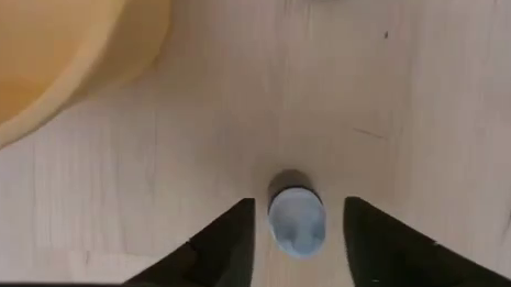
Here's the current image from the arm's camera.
How broad is the tenth tiny bottle?
1.7 centimetres
Give me the depth of the tenth tiny bottle.
10.3 centimetres
